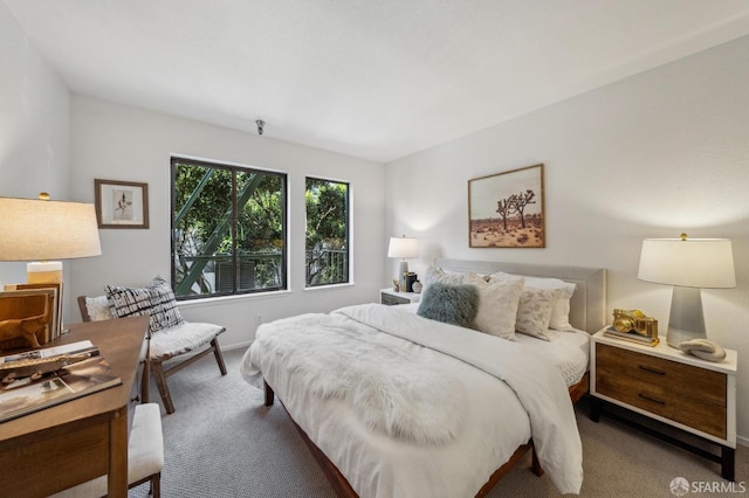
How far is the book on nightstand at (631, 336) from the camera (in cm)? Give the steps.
Edges: (604, 331), (658, 343)
Real size ≈ 37.5 cm
Size in pixels = √((658 - 604)² + (343 - 331)²) = 55 px
Focal length ≈ 290 px
Depth = focal length · real size / size in pixels = 290 · 37.5 / 55 = 197.7 cm
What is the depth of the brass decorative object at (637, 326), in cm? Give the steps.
Edges: (612, 317), (657, 326)
Real size ≈ 31.7 cm
Size in pixels = √((657 - 612)² + (326 - 317)²) = 46 px
Depth = focal length · real size / size in pixels = 290 · 31.7 / 46 = 199.8 cm
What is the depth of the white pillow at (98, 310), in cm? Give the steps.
Edges: (96, 296), (100, 320)
Real size ≈ 19.5 cm
Size in pixels = √((100 - 96)² + (320 - 296)²) = 24 px
Depth = focal length · real size / size in pixels = 290 · 19.5 / 24 = 235.6 cm
